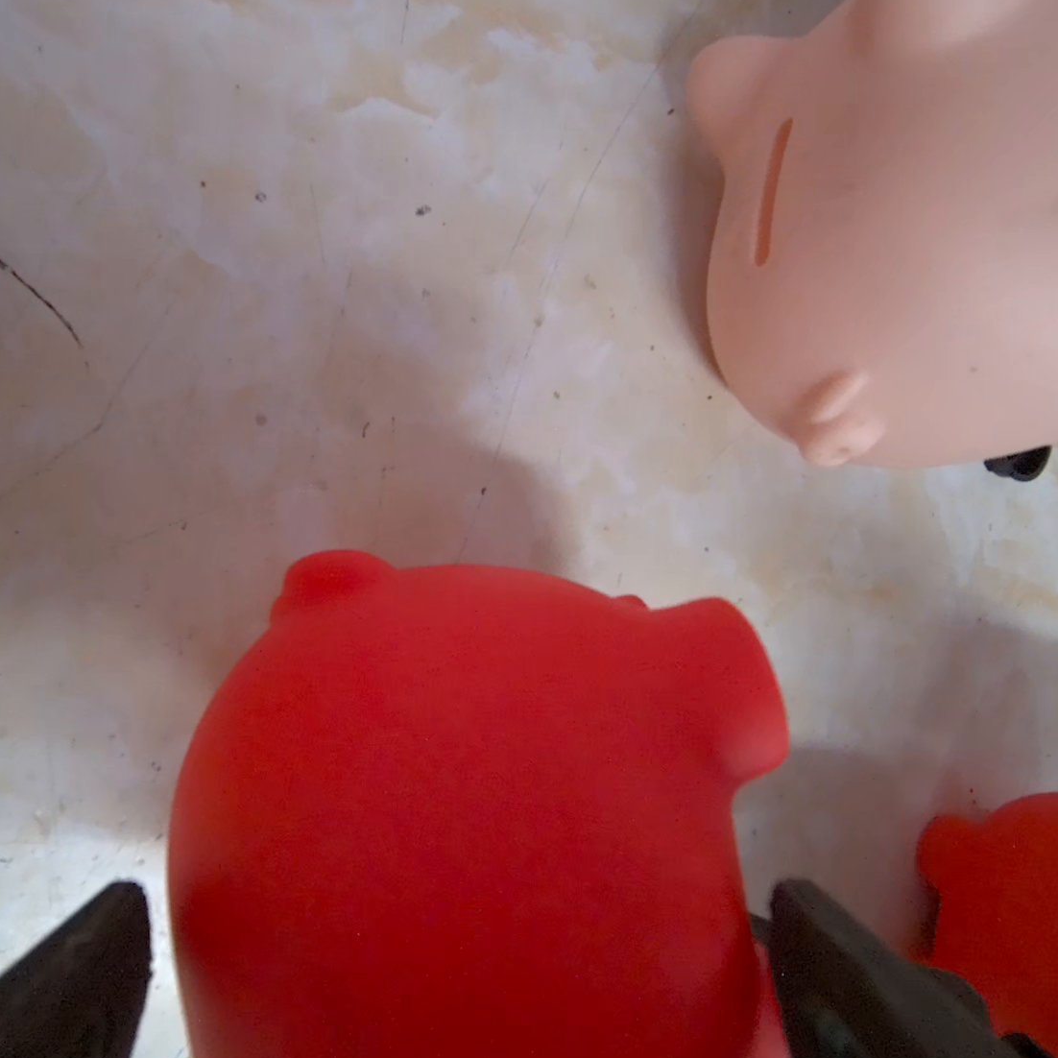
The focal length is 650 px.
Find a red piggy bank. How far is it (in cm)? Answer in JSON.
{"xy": [467, 950], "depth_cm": 7.4}
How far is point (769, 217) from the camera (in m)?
0.153
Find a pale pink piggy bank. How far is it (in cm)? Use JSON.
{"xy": [973, 155], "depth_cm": 12.5}
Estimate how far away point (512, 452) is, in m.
0.182
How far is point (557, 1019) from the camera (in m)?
0.073
